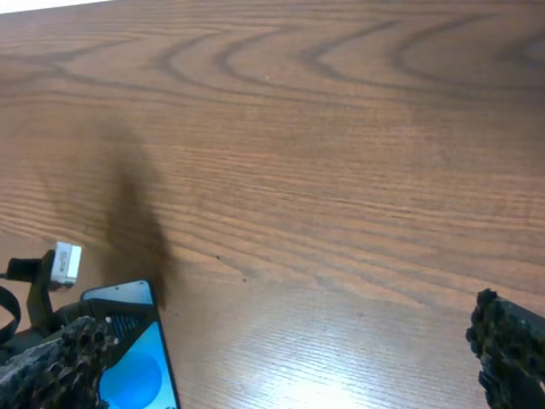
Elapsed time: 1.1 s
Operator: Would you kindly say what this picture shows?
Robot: It shows a mostly bare wooden surface seen from a gripper's camera, with a few black and blue items in the lower left corner.
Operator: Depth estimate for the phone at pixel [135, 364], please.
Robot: 357mm
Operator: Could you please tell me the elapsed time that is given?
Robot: The elapsed time given is 1.1 s.
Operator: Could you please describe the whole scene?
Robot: A brown wooden surface with visible grain fills most of the view, with a bright patch of reflected light near the bottom. At the lower left there is a flat blue item with a dark edge, next to a black object with a silvery metal end. Dark, textured gripper fingers reach in from the lower left and right edges.
